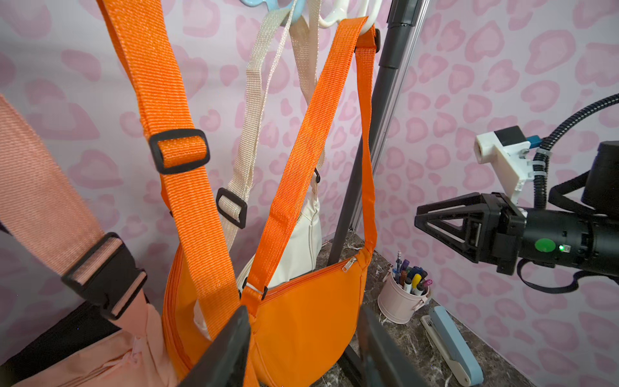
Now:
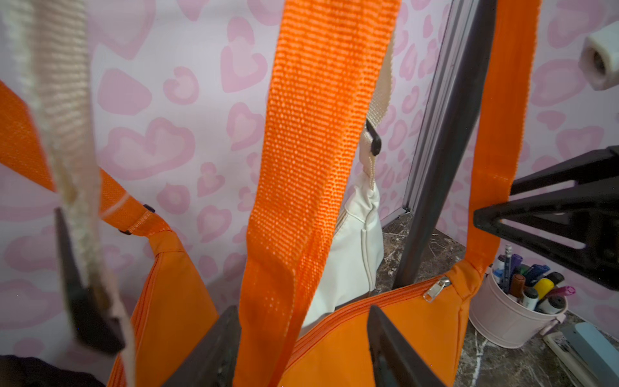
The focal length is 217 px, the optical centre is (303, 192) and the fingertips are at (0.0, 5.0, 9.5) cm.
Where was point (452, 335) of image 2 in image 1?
[356, 290]
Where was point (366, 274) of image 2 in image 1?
[310, 256]
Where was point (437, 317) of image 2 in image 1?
[348, 280]
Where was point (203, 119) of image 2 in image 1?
[219, 141]
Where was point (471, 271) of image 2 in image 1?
[366, 252]
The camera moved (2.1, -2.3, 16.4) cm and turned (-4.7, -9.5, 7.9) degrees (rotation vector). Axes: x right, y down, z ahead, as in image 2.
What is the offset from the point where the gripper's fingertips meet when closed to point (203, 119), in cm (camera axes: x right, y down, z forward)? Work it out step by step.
In image 1: (219, 141)
Lens distortion: small
Without the rotation = (219, 141) rotated by (4.7, 9.5, -7.9) degrees = (250, 134)
Parallax in x = 250 - 203 = 47 px
Pixels from centre = 250 - 303 = -53 px
Depth = (focal length * move right - pixels from centre * move ahead) / parallax = (217 * 2.1 - (-53) * 16.4) / 47 = (455.7 - (-869.2)) / 47 = 1324.9 / 47 = 28.2 cm
Right of the camera: about -12.9 cm
Down from the camera: about -8.9 cm
Offset = (right, down, depth) - fingertips = (-12.9, -8.9, 28.2) - (0.0, 5.0, 9.5) = (-12.9, -13.9, 18.7) cm
Would the fingertips close on that exact spot? no
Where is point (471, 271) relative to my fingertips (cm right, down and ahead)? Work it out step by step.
In image 1: (366, 252)
Lens distortion: small
Without the rotation = (366, 252) rotated by (4.7, 9.5, -7.9) degrees = (413, 224)
Parallax in x = 413 - 471 = -58 px
Pixels from centre = 413 - 303 = 110 px
Depth = (focal length * move right - pixels from centre * move ahead) / parallax = (217 * 2.1 - 110 * 16.4) / (-58) = (455.7 - 1804) / (-58) = -1348.3 / (-58) = 23.2 cm
Right of the camera: about 18.1 cm
Down from the camera: about 7.9 cm
Offset = (right, down, depth) - fingertips = (18.1, 7.9, 23.2) - (0.0, 5.0, 9.5) = (18.1, 2.9, 13.7) cm
Would the fingertips close on that exact spot? no
